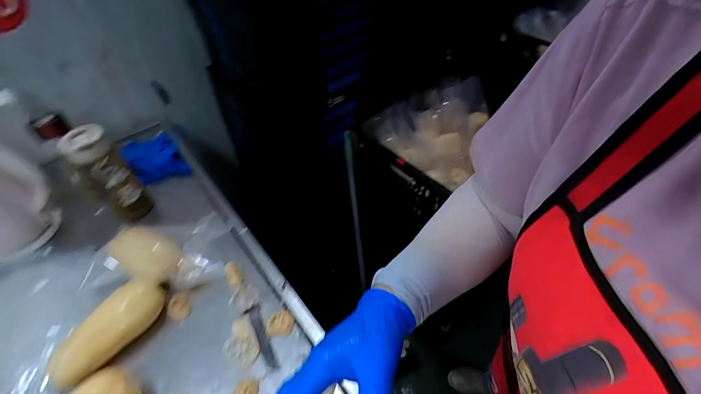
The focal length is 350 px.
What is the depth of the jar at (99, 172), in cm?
71.0
